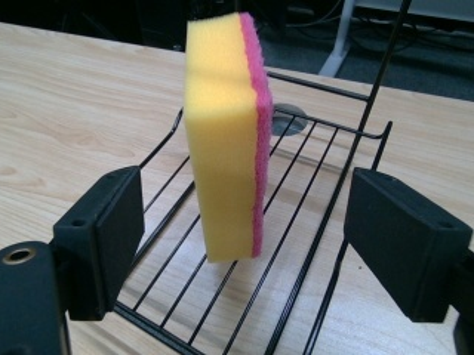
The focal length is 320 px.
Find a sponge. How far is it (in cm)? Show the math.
Pixel: (228, 107)
Opposite edges: (187, 137), (270, 137)
Span in the image = 270 - 187 = 83 px
Actual span ≈ 2.9 cm
Distance from the camera = focal length × actual span / span in the image = 320 × 2.9 / 83 = 11.2 cm
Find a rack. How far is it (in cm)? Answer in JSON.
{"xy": [227, 306], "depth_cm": 20.2}
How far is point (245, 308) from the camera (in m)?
0.201
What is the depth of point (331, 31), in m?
1.684
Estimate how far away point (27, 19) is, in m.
1.243
